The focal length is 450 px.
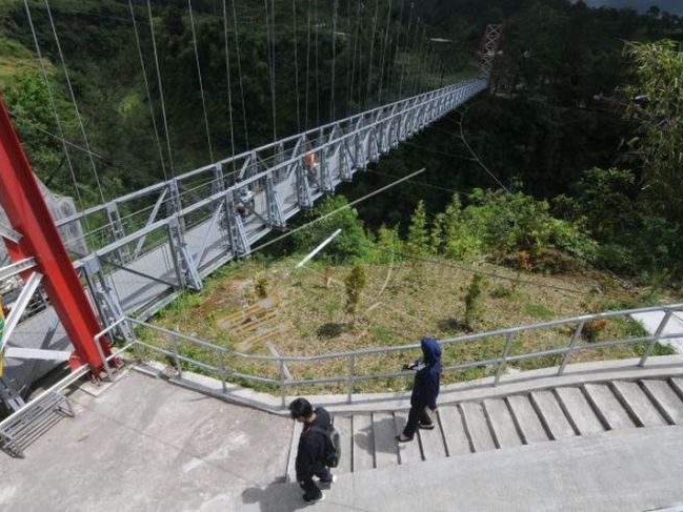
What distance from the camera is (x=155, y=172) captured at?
858 inches

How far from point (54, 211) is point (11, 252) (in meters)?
1.79

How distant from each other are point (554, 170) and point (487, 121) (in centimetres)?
516

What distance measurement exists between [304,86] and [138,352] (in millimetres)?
22438

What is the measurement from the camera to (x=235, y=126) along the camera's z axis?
2551cm

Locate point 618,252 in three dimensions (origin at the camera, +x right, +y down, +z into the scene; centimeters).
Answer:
(468, -5, 768)

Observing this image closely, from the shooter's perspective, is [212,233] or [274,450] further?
[212,233]

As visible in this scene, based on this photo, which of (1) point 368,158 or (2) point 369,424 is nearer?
(2) point 369,424

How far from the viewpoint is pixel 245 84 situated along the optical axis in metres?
24.7

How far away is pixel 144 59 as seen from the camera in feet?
83.5

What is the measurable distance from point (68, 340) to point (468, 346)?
4440mm

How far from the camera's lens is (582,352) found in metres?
4.97

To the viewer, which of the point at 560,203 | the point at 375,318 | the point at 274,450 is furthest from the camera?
the point at 560,203

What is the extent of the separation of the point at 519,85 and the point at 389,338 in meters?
32.5

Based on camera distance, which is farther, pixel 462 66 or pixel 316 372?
pixel 462 66

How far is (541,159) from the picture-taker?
28.7m

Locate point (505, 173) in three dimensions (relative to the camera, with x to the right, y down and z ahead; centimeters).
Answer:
(1023, -512, 2816)

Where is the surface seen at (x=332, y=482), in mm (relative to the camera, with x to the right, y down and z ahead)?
(-74, 1744, 3448)

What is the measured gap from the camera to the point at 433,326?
5786 mm

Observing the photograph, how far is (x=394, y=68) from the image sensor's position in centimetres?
2949

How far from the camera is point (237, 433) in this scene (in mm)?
4015

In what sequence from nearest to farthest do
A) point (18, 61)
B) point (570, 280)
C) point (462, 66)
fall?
1. point (570, 280)
2. point (18, 61)
3. point (462, 66)

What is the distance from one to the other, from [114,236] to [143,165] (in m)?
17.5
